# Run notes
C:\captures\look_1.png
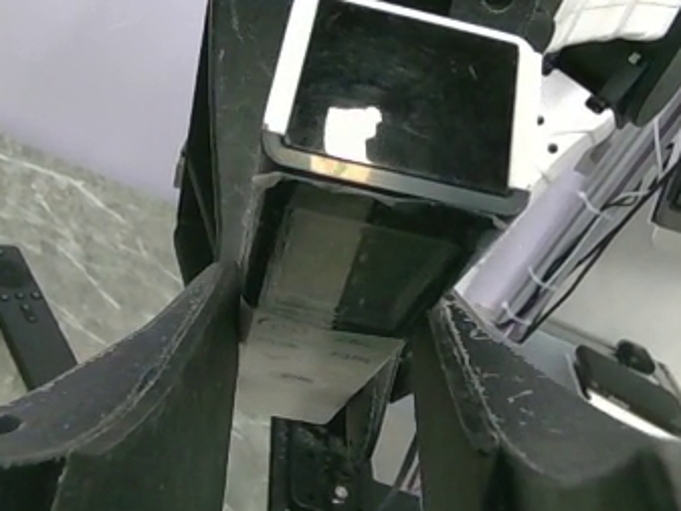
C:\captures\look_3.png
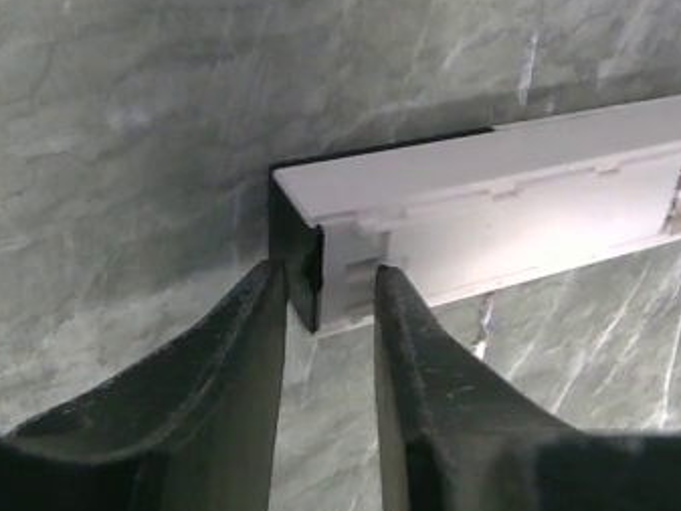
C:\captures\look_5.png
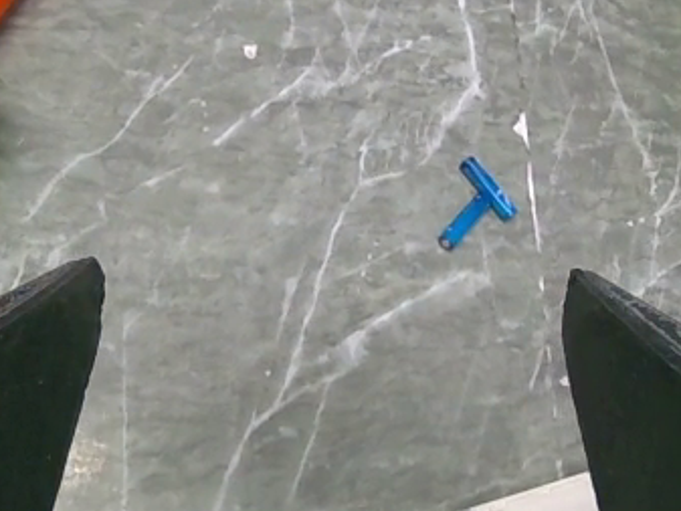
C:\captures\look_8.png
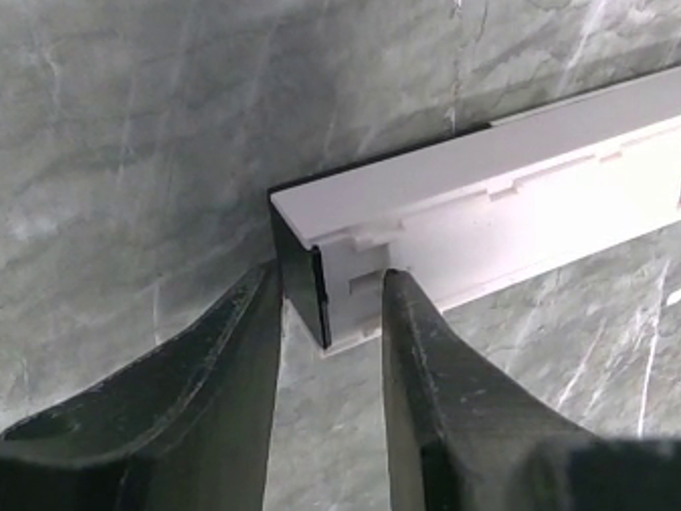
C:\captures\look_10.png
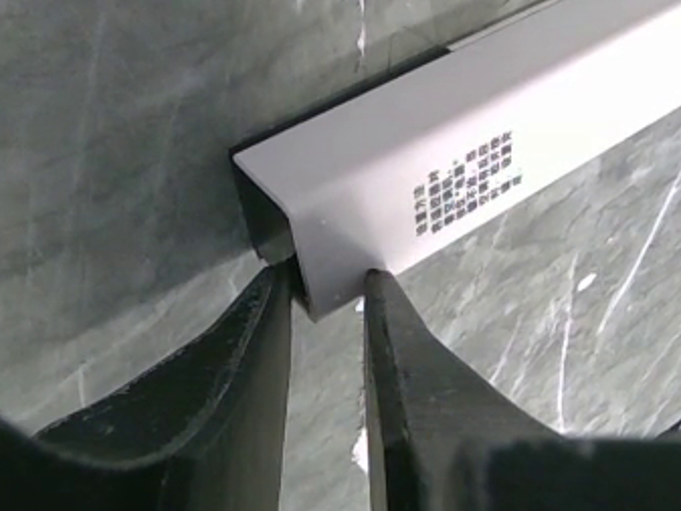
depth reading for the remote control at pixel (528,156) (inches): 6
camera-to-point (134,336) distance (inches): 6
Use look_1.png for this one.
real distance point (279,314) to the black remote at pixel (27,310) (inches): 20
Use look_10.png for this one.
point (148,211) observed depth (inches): 6
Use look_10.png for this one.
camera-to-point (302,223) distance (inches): 5
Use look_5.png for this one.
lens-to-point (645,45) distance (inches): 22
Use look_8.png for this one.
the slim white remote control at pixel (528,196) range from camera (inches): 6
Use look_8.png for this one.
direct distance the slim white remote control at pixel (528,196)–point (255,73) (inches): 2
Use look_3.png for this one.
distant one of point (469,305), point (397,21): point (469,305)
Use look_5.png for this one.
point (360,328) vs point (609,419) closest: point (609,419)
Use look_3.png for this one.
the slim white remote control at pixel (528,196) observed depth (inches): 6
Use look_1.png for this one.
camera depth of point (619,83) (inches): 20
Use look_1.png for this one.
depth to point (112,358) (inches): 4
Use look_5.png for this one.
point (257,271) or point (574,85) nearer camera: point (257,271)
